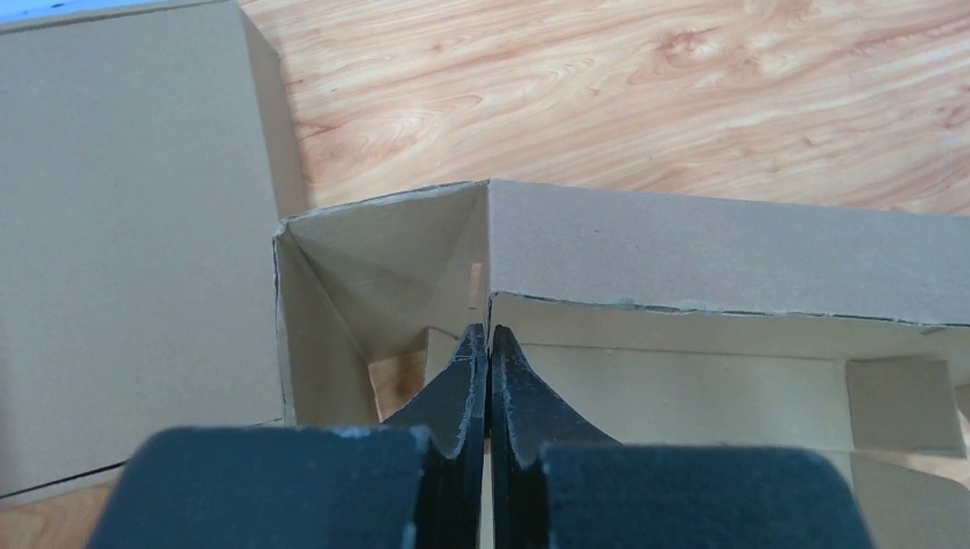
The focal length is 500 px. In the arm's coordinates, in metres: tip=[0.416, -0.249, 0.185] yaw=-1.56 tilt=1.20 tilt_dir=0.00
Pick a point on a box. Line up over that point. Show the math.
Box: at (152, 177)
Where the gripper would land: (489, 337)
Error right in the image ≈ -0.180 m
Error up in the image ≈ 0.102 m
Image right, in the arm's axes = (cos(yaw), sin(yaw)) = (cos(-1.56), sin(-1.56)) = (0.011, -1.000)
Image up, in the arm's axes = (-sin(yaw), cos(yaw)) = (1.000, 0.011)
Move = error right × image right + error up × image up = -0.180 × (0.011, -1.000) + 0.102 × (1.000, 0.011) = (0.100, 0.181) m
Target = tip + move = (0.416, -0.249) + (0.100, 0.181) = (0.516, -0.068) m
Distance to move = √(0.100² + 0.181²) = 0.207 m
Lined up to begin with (within 0.02 m)? 0.207 ≥ 0.02, so no
